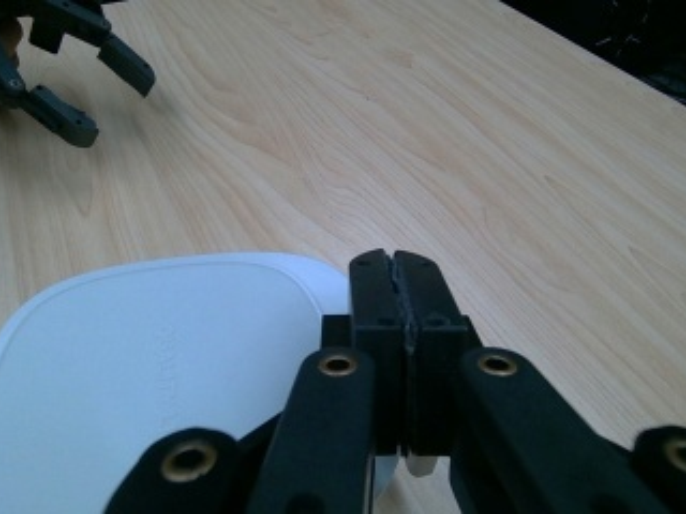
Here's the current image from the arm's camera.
### How far is the surface at <314, 88> from me, looking through this camera?
397 millimetres.

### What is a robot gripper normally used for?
It is used for grasping and moving objects.

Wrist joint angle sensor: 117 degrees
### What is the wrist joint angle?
117 degrees

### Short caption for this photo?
Black gripper above a wooden surface

### How much distance separates the camera from the white lid at <144, 375>?
114 millimetres.

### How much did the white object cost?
I can't tell its price from the photo.

